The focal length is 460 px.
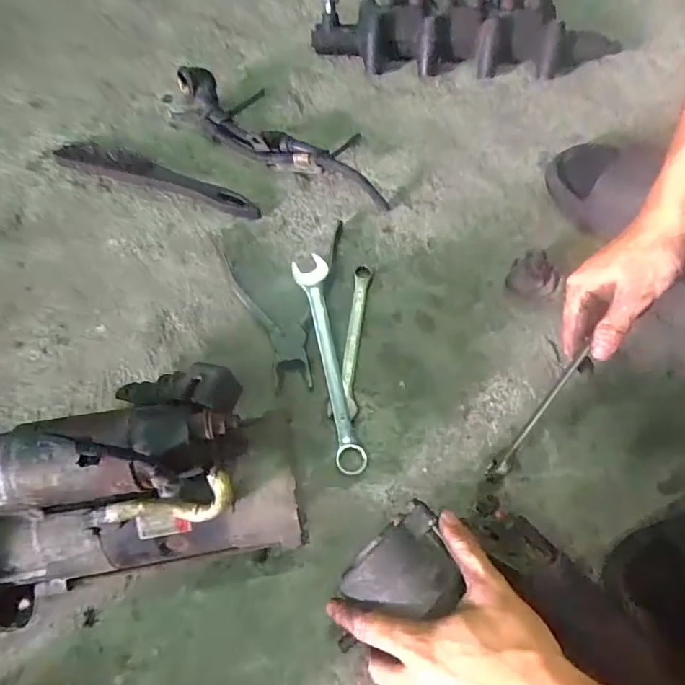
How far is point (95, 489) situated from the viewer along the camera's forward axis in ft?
0.970

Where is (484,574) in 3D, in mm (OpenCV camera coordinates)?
(90, 146, 292)

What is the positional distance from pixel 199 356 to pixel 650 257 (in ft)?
1.316

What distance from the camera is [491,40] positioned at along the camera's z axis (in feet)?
1.990

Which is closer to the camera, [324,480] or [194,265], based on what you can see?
[324,480]

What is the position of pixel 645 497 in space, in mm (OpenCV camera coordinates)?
(275, 141, 420)

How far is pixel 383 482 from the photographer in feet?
1.394

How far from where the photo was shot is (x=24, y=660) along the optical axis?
365 mm

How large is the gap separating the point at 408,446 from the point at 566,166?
0.366 m

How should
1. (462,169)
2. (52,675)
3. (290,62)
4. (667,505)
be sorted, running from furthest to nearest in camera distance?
(290,62), (462,169), (667,505), (52,675)

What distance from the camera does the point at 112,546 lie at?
32.3 centimetres

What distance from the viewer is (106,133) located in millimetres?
568

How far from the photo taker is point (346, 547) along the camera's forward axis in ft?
1.314

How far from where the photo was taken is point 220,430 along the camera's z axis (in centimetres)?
30.8

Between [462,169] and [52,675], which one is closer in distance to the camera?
[52,675]

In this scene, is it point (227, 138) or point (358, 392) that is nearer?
point (358, 392)

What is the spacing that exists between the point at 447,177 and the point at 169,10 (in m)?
0.480

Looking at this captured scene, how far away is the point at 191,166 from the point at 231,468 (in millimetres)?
374

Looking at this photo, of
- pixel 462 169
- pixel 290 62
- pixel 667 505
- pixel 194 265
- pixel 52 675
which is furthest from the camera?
pixel 290 62

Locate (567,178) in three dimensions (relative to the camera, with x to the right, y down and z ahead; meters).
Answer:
(0.253, -0.184, 0.520)

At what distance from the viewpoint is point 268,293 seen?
0.490 m

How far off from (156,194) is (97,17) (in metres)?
0.334

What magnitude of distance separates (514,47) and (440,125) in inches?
6.26
